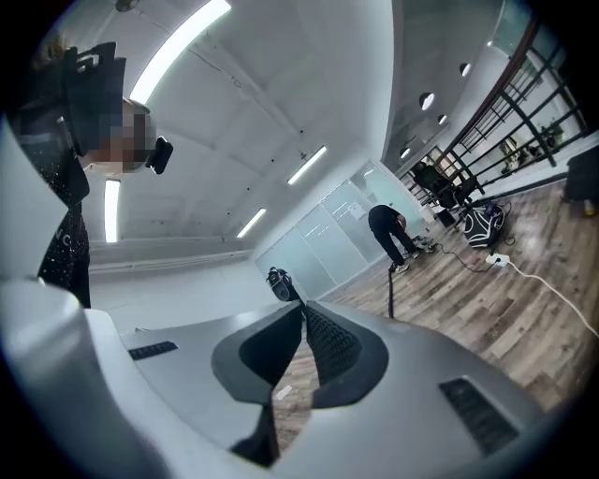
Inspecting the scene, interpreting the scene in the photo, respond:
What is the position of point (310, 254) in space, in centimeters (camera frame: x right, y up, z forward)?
(28.7, -57.8, 445.6)

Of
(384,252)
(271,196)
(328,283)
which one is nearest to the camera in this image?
(384,252)

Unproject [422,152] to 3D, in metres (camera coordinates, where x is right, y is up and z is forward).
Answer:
(5.770, 3.994, 4.893)

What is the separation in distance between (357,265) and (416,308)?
9.364ft

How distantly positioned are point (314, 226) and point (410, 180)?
5904mm

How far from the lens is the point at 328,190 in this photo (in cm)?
418.8

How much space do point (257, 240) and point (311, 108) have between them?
4.566 meters

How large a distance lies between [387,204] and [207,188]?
4.840 m

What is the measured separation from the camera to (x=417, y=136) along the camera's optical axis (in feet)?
14.074

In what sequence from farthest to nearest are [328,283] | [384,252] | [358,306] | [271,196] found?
[271,196], [328,283], [384,252], [358,306]

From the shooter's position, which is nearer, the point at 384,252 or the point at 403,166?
the point at 384,252

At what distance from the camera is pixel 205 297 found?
129.17 inches

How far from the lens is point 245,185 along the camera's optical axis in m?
3.763

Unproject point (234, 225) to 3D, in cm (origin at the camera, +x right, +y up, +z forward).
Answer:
(-235.8, 38.4, 471.3)

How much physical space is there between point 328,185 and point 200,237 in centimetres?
396.4

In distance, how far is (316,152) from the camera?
9.747 feet

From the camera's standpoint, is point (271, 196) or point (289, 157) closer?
point (289, 157)

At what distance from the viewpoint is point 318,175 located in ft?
14.008

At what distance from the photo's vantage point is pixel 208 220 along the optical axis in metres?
3.938

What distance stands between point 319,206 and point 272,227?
6.047 feet

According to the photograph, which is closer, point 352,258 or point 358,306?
point 358,306

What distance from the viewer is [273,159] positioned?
3.563m

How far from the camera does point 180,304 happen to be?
2647mm
